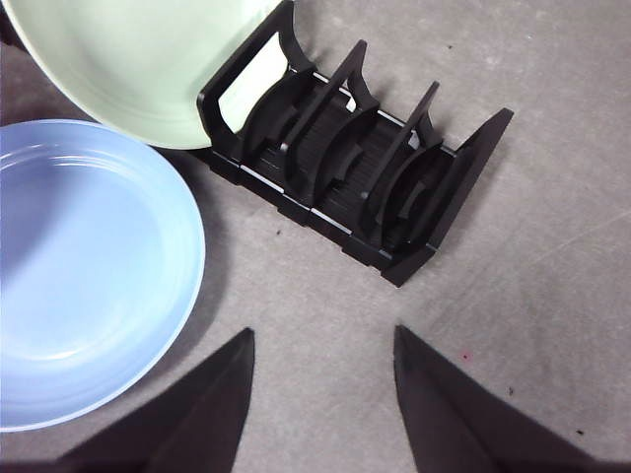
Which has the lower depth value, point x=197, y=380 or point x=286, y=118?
point x=197, y=380
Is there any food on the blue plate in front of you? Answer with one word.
No
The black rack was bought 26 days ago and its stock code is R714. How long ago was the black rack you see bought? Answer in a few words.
26 days ago
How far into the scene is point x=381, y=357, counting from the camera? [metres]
0.305
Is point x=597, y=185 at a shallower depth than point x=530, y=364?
No.
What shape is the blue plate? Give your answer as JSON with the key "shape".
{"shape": "round"}
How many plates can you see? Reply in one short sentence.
I can see two plates.
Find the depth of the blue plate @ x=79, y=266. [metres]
0.298
